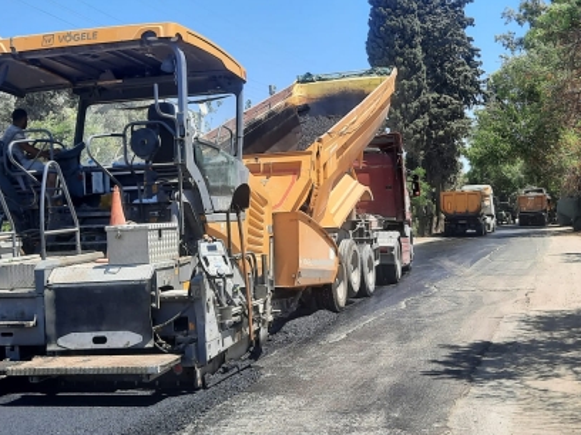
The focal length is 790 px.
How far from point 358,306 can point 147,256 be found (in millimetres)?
6099

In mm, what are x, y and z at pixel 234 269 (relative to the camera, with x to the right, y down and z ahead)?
(-498, 461, 6994)

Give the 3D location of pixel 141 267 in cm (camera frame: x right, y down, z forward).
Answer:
(-113, 39, 603)

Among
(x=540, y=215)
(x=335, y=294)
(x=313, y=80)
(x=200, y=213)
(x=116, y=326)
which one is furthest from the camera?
(x=540, y=215)

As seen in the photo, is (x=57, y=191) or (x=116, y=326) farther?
(x=57, y=191)

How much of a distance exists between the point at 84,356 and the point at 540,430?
335 cm

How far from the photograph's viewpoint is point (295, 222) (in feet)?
30.0

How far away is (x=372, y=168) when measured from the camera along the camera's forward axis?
15680 mm

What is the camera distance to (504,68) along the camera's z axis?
116ft

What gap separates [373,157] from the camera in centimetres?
1560

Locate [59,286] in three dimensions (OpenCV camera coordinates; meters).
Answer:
(-1.76, 0.52, 6.00)

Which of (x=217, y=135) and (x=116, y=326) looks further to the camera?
(x=217, y=135)

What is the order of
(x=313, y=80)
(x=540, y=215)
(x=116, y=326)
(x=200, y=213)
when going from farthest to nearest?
(x=540, y=215), (x=313, y=80), (x=200, y=213), (x=116, y=326)

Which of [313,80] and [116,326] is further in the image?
[313,80]

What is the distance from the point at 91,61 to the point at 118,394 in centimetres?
305

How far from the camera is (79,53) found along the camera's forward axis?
22.5 feet

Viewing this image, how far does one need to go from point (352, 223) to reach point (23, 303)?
7154 millimetres

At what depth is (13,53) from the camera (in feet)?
22.7

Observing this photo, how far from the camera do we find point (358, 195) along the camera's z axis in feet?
42.0

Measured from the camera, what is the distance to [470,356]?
7672 mm

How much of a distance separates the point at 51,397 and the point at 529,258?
15.1 m

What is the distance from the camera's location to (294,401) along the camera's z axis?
20.0 feet

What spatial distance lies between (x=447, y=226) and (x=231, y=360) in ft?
96.2
